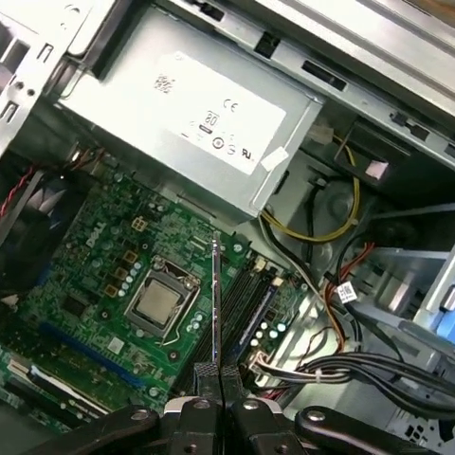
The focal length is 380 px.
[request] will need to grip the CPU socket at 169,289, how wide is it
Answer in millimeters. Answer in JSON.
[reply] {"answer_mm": 49}
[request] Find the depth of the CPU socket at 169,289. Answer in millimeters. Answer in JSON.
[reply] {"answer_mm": 347}
